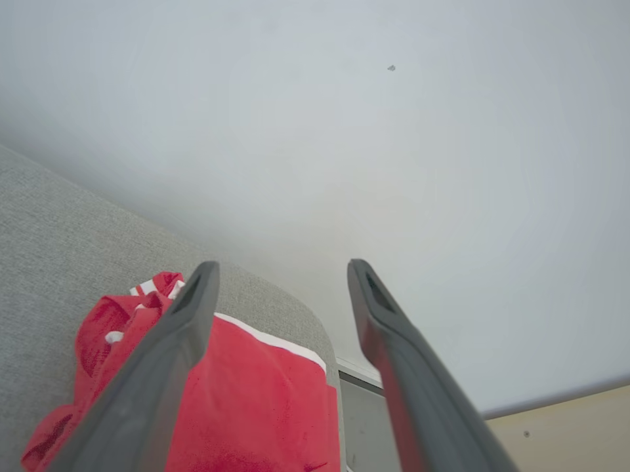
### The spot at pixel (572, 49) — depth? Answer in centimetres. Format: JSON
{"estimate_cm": 30.8}

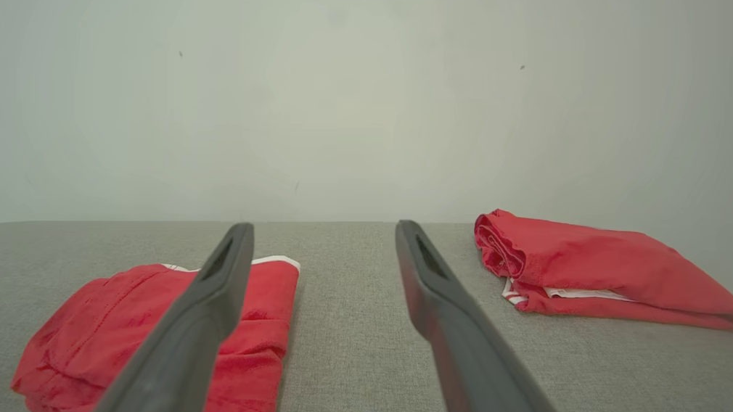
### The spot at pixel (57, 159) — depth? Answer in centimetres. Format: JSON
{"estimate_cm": 66.5}

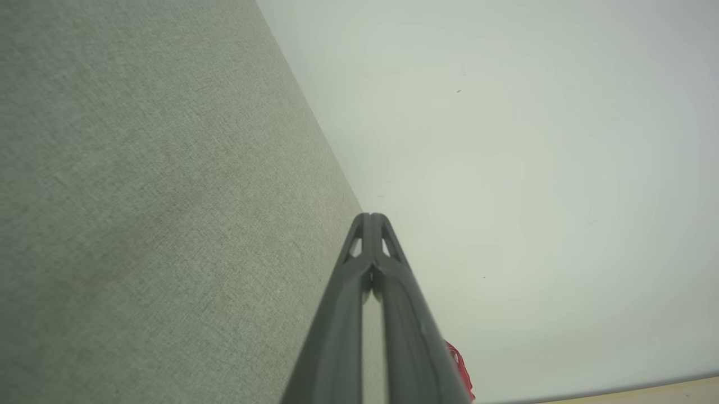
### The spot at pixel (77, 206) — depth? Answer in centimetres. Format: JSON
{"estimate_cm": 12.1}

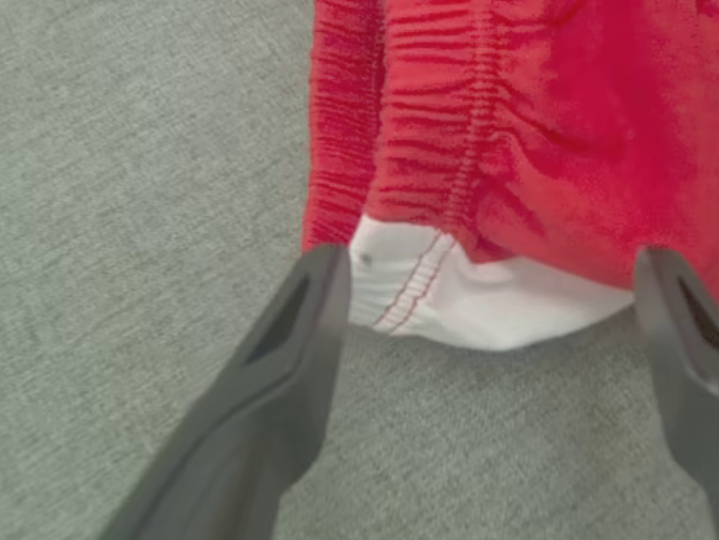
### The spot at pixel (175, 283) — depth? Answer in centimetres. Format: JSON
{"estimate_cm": 15.9}

